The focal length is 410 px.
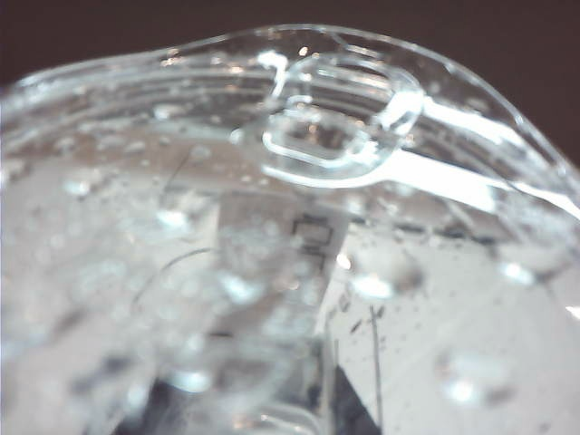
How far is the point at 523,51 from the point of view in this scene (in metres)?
0.418

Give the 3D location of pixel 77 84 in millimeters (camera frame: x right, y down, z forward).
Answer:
(-243, -148, 456)

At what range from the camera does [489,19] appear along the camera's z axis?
1.319ft

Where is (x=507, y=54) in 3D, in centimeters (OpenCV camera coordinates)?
(21.4, -16.7, 42.1)

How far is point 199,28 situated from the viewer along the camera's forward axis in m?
0.431

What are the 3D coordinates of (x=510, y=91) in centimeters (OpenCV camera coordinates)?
(22.8, -13.6, 44.4)

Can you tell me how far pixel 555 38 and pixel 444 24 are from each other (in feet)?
0.365

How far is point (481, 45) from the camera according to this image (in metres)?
0.418

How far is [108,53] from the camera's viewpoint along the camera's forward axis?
458mm

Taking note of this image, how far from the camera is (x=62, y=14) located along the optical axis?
17.09 inches

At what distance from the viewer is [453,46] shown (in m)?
0.421

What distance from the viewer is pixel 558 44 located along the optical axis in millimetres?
410

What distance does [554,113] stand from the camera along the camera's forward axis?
0.454 metres
